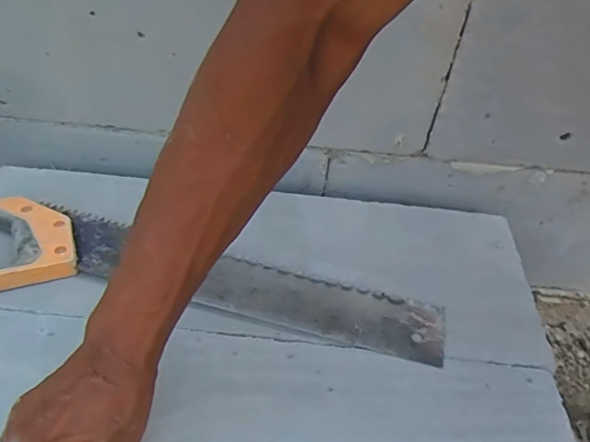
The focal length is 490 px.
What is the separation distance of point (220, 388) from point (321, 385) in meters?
0.084

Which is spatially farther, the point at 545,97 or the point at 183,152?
the point at 545,97

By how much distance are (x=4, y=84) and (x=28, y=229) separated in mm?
190

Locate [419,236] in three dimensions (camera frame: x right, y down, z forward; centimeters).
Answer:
(13.8, 1.8, 55.4)

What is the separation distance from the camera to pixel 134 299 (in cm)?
29.8

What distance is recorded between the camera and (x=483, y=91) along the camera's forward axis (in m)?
0.526

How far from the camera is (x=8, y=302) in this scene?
444mm

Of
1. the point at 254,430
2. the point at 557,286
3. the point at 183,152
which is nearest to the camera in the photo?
the point at 183,152

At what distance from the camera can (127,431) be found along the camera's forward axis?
0.977 feet

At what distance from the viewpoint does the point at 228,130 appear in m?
0.265

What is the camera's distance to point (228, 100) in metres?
0.260

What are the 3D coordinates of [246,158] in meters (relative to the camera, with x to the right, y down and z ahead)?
(-0.027, -0.035, 0.275)

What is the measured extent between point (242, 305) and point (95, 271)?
14.8 centimetres

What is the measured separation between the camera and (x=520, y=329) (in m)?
0.470

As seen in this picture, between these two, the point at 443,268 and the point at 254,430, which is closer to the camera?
the point at 254,430

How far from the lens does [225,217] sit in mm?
290

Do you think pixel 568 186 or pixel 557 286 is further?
pixel 557 286

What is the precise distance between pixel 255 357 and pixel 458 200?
348 millimetres

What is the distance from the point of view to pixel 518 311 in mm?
485

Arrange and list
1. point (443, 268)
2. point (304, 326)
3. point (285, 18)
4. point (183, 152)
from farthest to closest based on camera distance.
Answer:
point (443, 268)
point (304, 326)
point (183, 152)
point (285, 18)

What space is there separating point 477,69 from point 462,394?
317 millimetres

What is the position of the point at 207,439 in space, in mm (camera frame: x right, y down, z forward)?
(-66, 165, 368)

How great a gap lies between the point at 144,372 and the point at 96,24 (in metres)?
0.370
